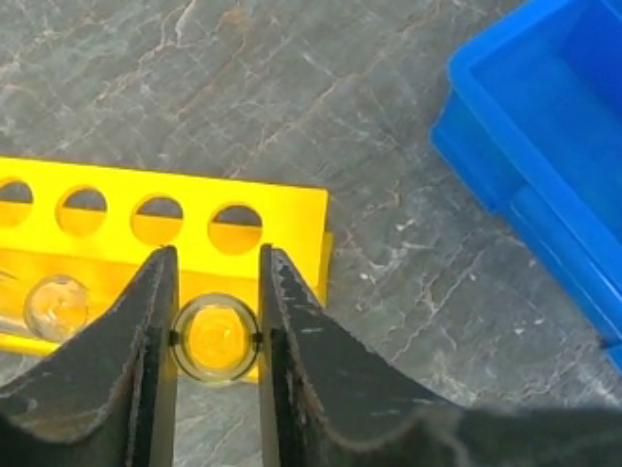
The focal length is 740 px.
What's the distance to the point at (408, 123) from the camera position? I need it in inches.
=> About 15.7 inches.
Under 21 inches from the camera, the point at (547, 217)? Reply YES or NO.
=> YES
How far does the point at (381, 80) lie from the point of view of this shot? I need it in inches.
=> Somewhere near 15.9 inches.
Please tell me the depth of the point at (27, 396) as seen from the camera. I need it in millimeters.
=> It's about 76 millimeters away.
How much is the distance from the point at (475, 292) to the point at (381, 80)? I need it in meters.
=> roughly 0.123 meters
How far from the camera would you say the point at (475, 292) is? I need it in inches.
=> Around 14.9 inches.
